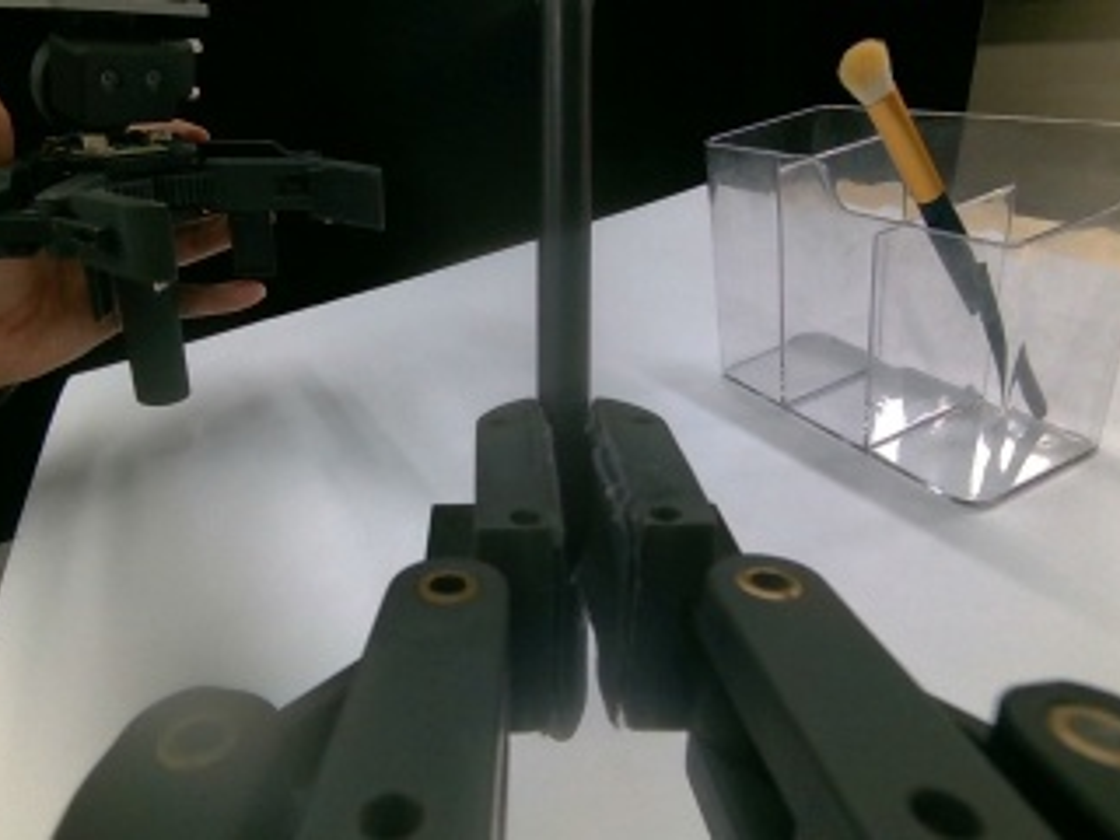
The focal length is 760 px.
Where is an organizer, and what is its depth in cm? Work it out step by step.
Location: (859, 341)
Edges: (923, 482), (944, 115)
Span in pixels = √((944 − 923)² + (482 − 115)²) = 368 px
Physical span ≈ 12.3 cm
Distance from the camera = focal length × physical span / span in pixels = 760 × 12.3 / 368 = 25.4 cm
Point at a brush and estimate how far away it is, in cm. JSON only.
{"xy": [869, 82], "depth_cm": 18.1}
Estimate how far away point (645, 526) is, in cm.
7.2
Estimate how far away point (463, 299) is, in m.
0.468
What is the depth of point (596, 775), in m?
0.179
